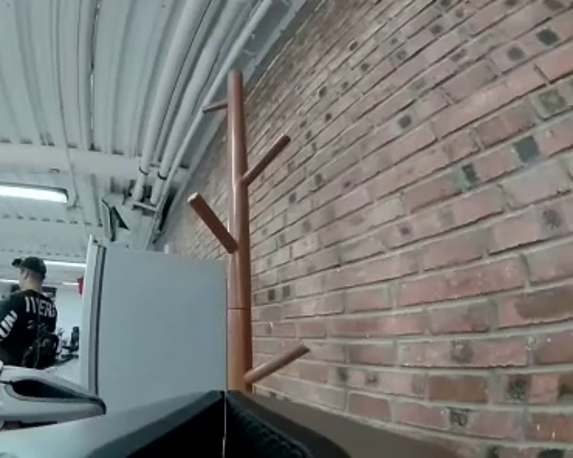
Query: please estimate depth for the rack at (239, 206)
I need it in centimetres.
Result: 33.4 cm.
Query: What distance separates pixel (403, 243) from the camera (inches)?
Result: Roughly 18.4 in from the viewpoint.
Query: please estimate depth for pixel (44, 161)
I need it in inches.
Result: It's 59.9 in away.
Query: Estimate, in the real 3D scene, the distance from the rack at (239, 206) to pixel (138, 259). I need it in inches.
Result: I get 23.3 in.
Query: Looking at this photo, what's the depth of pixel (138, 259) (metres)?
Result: I'd estimate 0.706 m.
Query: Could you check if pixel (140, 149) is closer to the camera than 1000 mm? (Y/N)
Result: N.
